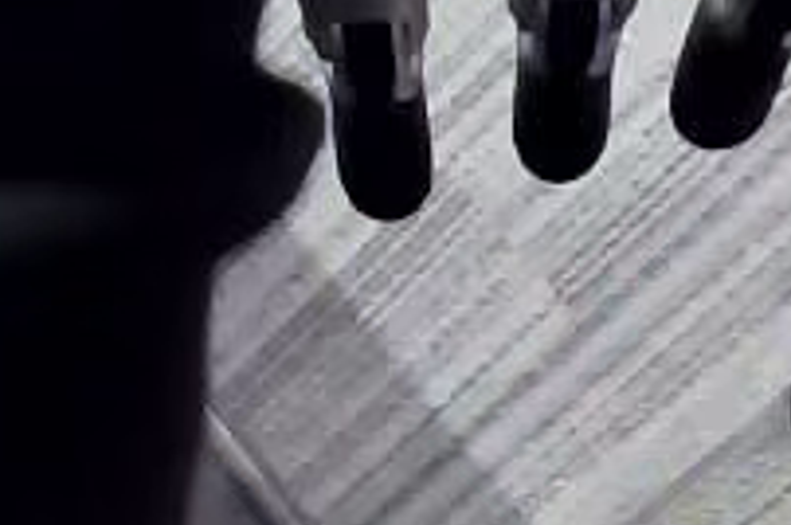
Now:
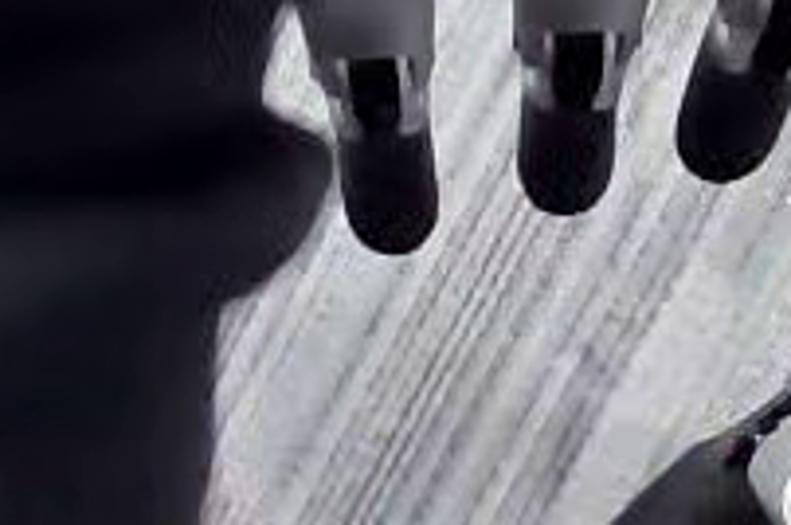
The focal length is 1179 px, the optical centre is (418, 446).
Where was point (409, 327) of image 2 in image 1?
hidden
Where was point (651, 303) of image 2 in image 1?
out of view
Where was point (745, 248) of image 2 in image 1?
out of view
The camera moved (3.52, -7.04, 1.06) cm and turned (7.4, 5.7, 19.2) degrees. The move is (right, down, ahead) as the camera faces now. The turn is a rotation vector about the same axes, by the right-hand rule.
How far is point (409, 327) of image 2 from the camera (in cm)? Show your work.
Same point in image 1: hidden, so can't triangulate
Depth ≈ 60.9 cm
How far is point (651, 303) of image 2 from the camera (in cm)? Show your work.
Same point in image 1: out of view, so can't triangulate
Depth ≈ 58.3 cm
